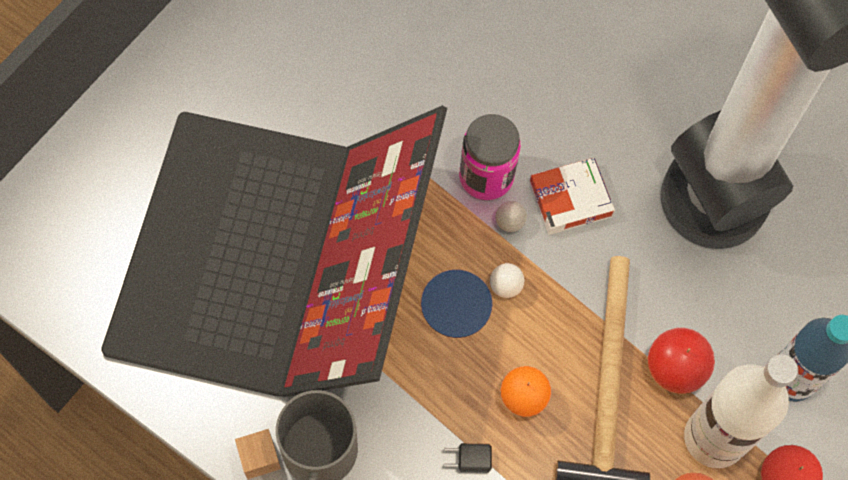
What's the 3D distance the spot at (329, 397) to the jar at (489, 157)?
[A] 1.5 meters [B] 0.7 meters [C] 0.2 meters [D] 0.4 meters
D

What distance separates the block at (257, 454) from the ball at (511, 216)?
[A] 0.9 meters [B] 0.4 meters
B

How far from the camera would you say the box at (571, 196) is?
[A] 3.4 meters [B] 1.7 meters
B

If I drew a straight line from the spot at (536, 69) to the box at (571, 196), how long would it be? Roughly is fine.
0.2 meters.

